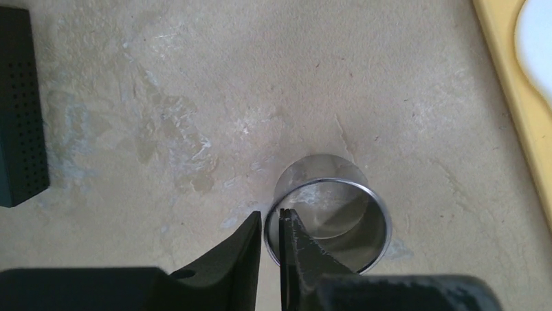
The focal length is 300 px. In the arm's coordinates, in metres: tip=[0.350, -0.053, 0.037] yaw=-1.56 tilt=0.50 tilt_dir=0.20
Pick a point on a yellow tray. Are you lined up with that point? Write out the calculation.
Yellow tray: at (550, 148)
Spot straight below the gripper: (274, 214)
Offset right in the picture ≈ 0.141 m
Offset up in the picture ≈ 0.031 m
Picture right, in the arm's axes = (cos(yaw), sin(yaw)) = (cos(-1.56), sin(-1.56)) = (0.011, -1.000)
Picture up, in the arm's axes = (-sin(yaw), cos(yaw)) = (1.000, 0.011)
Move = offset right · picture right + offset up · picture up = 0.141 · (0.011, -1.000) + 0.031 · (1.000, 0.011) = (0.033, -0.141) m
New position = tip + move = (0.350, -0.053) + (0.033, -0.141) = (0.383, -0.194) m
Length of the move = √(0.033² + (-0.141)²) = 0.145 m
Lined up (within 0.02 m)? 0.145 ≥ 0.02, so no
